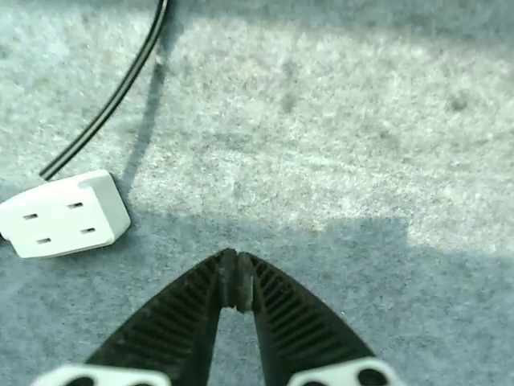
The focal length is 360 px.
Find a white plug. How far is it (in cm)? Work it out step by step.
Pixel: (67, 216)
Edges: (53, 182), (72, 253)
Size in pixels = sqrt((72 - 53)^2 + (253 - 182)^2) = 73 px
Actual size: about 3.1 cm
Distance from the camera = focal length * actual size / size in pixels = 360 * 3.1 / 73 = 15.3 cm
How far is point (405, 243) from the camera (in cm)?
17.2
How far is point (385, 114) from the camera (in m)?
0.16
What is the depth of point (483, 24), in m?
0.14
